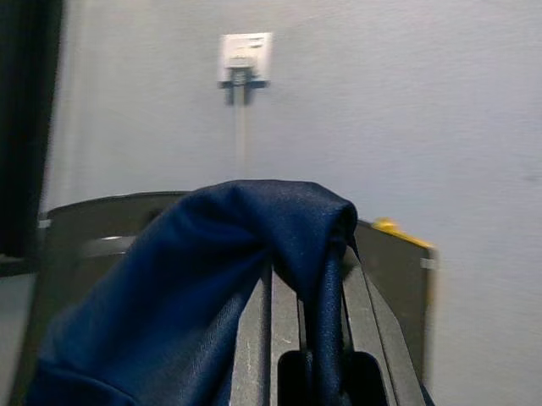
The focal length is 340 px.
**Question:** What is the distance between the camera and the socket at pixel x=244, y=53?
**Answer:** Around 22.9 inches.

**Question:** Distance, the socket at pixel x=244, y=53 to the spot at pixel x=269, y=354?
**Answer:** Around 23.1 inches.

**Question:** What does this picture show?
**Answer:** It shows a dark blue cloth held up close to the camera, with a dark object and a pale wall with a plugged-in outlet behind it.

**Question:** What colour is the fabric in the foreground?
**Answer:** Dark blue.

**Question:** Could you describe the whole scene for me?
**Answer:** A dark blue piece of fabric is draped in the foreground, hanging over the grey and black parts at the bottom of the view. Behind it is a dark, curved-edged object with something yellow at its right side. The background is a plain pale wall with a white outlet and a cable plugged into it.

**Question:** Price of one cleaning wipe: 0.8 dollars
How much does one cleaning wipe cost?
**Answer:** One cleaning wipe costs 0.8 dollars.

